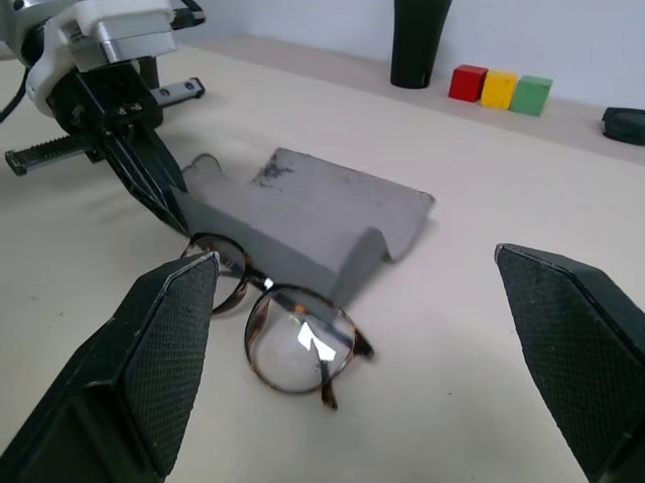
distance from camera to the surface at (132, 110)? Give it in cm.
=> The surface at (132, 110) sits about 22.6 centimetres away.
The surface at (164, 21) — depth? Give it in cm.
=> Around 19.1 centimetres.
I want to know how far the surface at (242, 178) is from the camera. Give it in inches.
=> Approximately 13.5 inches.
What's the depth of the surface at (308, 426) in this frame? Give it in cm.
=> About 16.4 centimetres.
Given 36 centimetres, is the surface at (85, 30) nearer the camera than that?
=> yes
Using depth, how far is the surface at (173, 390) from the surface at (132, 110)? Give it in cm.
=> It's about 20.1 centimetres.
